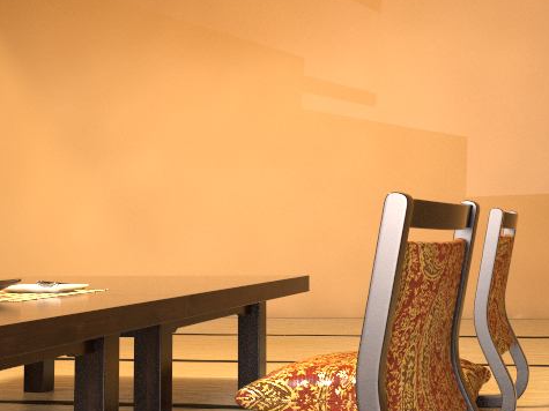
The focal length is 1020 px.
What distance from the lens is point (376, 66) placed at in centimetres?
588

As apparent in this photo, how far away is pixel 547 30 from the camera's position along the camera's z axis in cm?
559

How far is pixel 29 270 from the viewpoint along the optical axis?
21.4 feet

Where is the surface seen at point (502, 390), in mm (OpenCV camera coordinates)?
(535, 436, 2401)

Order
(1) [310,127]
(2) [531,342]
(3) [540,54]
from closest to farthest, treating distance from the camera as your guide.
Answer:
(2) [531,342] < (3) [540,54] < (1) [310,127]

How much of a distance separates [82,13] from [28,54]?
0.44 meters

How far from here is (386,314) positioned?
1350 mm

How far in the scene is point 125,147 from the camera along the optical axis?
636cm

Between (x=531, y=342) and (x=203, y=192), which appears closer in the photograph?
(x=531, y=342)

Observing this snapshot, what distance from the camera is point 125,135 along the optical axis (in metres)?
6.36

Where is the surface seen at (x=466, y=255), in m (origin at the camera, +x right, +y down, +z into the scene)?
(0.33, 0.09, 1.76)

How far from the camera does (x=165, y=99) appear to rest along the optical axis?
629 centimetres

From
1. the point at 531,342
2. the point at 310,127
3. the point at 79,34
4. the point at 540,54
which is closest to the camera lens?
the point at 531,342

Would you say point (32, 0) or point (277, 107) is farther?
point (32, 0)

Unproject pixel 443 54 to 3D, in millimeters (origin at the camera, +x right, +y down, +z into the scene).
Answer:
(962, -862, 5767)

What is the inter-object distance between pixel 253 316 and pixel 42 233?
11.9 ft

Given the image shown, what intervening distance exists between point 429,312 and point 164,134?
4894mm

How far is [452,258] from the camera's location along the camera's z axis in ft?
5.16

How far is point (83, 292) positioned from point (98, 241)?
12.9ft

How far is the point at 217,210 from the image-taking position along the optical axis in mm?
6163

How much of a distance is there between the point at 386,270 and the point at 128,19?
528 centimetres

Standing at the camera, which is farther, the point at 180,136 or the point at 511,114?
the point at 180,136

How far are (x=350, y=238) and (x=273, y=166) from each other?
24.8 inches
